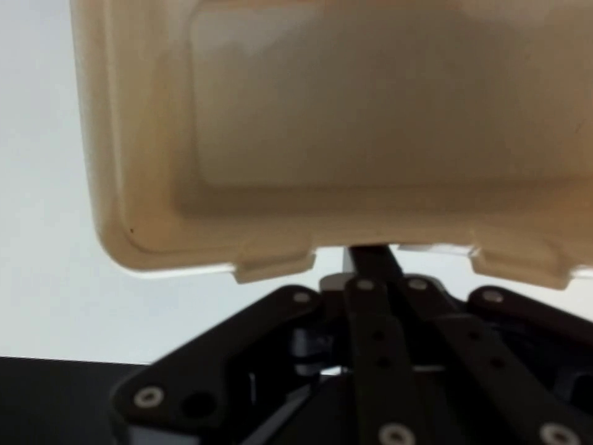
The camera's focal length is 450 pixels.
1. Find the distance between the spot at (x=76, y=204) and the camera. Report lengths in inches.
Approximately 9.2 inches.
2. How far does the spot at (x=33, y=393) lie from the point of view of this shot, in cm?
Approximately 26.9 centimeters.
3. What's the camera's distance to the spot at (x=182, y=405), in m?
Approximately 0.084 meters.
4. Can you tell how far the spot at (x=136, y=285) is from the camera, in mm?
Approximately 242 millimeters.
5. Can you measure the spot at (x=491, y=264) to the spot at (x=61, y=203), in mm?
Approximately 207 millimeters.
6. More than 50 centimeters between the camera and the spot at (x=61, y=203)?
No.
